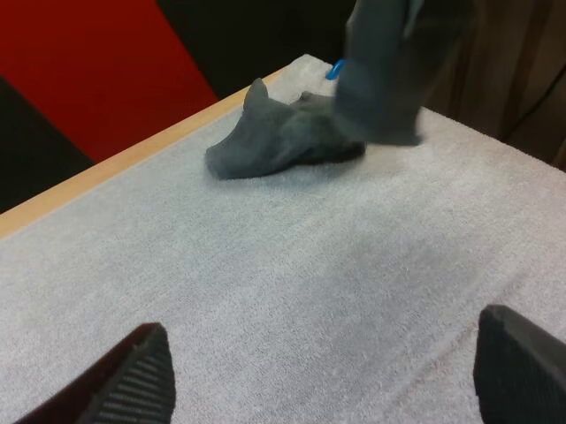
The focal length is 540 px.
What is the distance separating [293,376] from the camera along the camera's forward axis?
1.660ft

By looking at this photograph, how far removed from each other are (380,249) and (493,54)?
0.451 meters

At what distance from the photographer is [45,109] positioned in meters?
0.738

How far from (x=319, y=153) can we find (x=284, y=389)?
313 millimetres

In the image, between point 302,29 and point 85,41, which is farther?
point 302,29

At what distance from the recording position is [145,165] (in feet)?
2.321

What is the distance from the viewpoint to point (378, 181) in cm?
68.2

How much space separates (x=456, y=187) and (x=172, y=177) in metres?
0.358

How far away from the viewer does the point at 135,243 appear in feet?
2.032

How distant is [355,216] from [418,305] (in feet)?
0.450

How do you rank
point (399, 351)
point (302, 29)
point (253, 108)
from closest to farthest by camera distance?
point (399, 351)
point (253, 108)
point (302, 29)

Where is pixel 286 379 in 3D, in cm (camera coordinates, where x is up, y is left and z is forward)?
(-14.7, 0.7, 50.4)

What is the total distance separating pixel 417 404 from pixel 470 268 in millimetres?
171

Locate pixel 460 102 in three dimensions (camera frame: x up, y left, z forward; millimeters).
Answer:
(209, -291, 952)

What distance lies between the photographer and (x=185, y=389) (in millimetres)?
498

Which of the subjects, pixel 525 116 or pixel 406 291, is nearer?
pixel 406 291

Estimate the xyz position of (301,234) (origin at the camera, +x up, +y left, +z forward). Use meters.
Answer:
(-0.015, -0.008, 0.625)

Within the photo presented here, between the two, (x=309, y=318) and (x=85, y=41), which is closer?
(x=309, y=318)

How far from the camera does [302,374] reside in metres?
0.507

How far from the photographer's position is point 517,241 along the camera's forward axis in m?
0.611

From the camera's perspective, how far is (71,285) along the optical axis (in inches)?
22.85

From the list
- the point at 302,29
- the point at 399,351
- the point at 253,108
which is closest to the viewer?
the point at 399,351

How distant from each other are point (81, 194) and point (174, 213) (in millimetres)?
123
